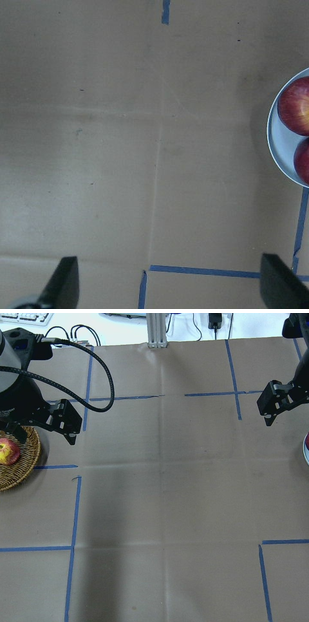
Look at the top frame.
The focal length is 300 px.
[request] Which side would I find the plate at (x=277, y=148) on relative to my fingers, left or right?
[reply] Right for the plate at (x=277, y=148).
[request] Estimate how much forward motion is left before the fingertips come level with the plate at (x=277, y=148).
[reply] Roughly 28.5 centimetres.
